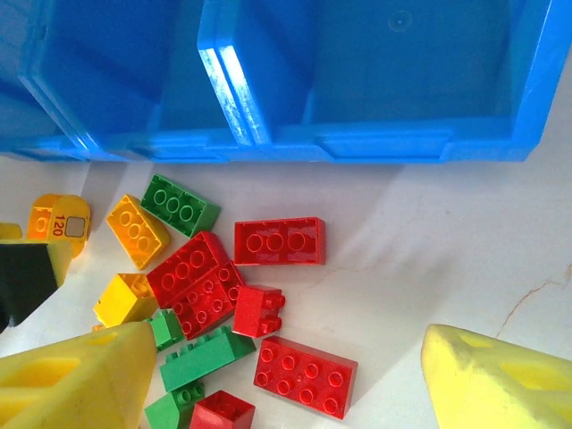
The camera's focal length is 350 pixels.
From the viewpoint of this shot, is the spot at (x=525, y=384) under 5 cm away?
no
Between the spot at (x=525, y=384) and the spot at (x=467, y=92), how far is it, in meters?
0.209 m
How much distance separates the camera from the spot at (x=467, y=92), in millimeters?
231 mm
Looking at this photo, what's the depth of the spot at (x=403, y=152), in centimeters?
20.6 cm
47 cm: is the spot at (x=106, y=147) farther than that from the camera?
no
